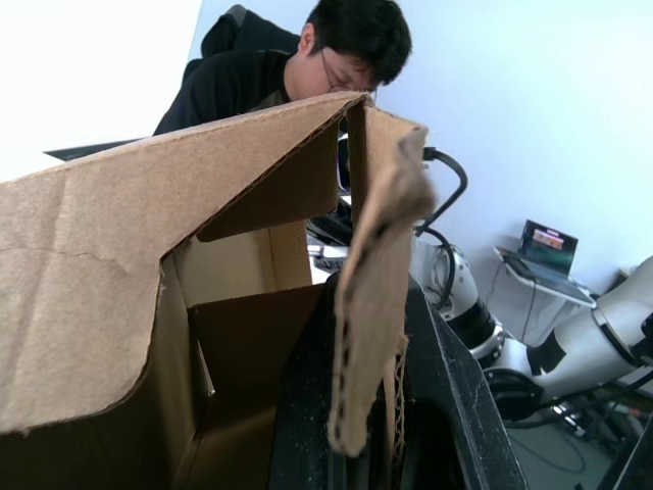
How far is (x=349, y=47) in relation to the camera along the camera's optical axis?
0.856 m

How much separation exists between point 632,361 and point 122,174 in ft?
1.365

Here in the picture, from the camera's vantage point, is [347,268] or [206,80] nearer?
[347,268]

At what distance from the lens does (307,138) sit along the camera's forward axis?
0.198 feet

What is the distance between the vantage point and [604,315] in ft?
1.158

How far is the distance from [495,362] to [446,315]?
0.073 m

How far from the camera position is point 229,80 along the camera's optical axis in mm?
910

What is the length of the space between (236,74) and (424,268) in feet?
2.469

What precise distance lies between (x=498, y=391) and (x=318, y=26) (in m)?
0.810

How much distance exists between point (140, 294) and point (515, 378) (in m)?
0.402

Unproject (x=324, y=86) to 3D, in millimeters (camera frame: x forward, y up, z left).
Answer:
(894, 349, 5)

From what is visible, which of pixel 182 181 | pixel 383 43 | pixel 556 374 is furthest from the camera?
pixel 383 43

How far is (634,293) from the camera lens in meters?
0.340

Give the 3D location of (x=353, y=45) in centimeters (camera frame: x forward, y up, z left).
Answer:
(85.4, 42.1, -5.7)

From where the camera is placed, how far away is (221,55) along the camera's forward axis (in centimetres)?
92.1

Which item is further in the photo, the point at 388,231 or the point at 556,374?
the point at 556,374

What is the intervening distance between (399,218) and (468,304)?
33.6 centimetres

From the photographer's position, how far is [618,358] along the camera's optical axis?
13.38 inches

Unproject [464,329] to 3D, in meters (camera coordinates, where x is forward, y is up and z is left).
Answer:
(0.383, -0.083, -0.132)

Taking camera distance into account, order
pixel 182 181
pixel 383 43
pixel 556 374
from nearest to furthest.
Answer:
pixel 182 181 < pixel 556 374 < pixel 383 43

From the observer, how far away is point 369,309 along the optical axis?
0.212 feet

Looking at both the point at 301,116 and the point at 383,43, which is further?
the point at 383,43

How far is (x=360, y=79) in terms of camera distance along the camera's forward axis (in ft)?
2.877
